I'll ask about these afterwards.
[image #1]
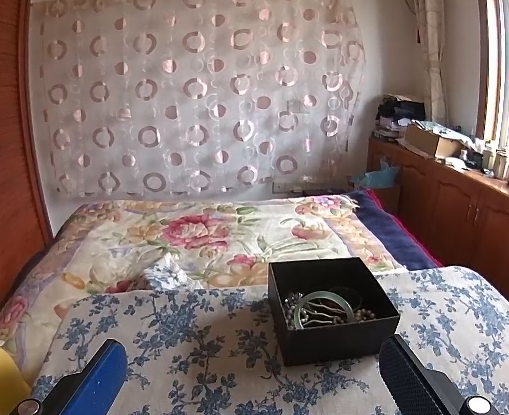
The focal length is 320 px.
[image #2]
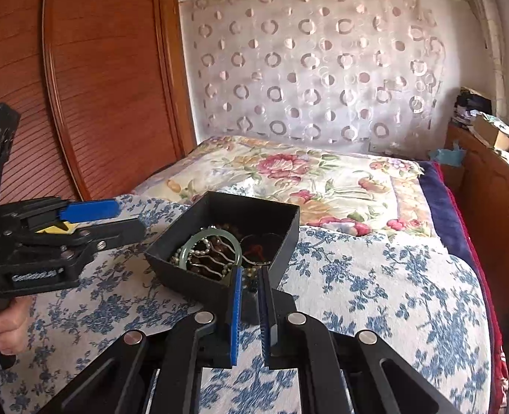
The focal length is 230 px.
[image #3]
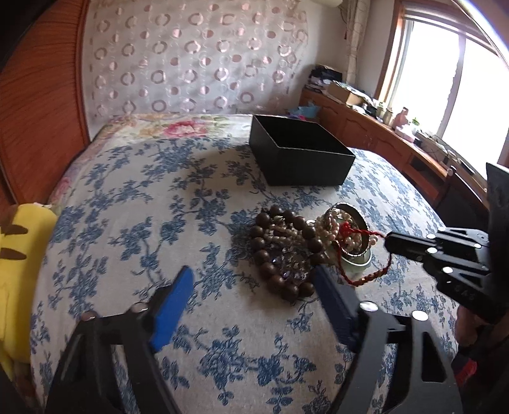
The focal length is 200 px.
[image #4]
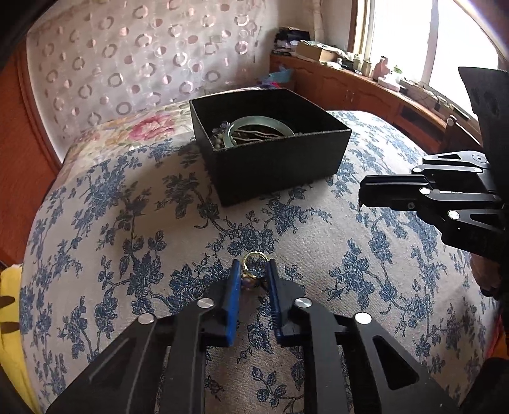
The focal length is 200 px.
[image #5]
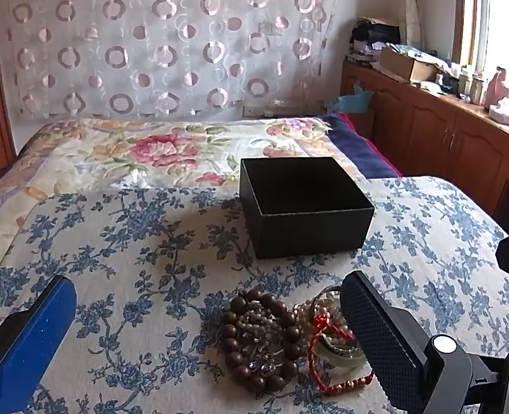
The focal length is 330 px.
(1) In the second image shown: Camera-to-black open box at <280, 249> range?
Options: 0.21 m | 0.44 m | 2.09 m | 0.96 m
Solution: 0.21 m
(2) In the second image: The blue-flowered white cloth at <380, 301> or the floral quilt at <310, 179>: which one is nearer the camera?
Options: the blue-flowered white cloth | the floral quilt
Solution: the blue-flowered white cloth
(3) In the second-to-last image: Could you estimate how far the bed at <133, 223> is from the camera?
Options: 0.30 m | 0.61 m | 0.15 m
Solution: 0.15 m
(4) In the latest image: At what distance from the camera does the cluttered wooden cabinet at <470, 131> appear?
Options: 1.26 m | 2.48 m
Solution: 1.26 m
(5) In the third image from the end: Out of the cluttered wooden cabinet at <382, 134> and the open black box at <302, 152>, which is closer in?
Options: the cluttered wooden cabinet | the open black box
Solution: the open black box
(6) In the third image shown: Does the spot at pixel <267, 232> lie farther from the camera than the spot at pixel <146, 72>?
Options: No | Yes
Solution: No
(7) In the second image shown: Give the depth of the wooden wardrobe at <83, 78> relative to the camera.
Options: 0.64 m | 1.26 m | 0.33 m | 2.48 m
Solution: 0.64 m
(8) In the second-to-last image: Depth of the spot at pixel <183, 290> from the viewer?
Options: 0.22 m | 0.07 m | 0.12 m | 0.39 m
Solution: 0.12 m
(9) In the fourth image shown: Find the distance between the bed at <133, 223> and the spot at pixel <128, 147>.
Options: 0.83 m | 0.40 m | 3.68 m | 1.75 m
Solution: 0.83 m
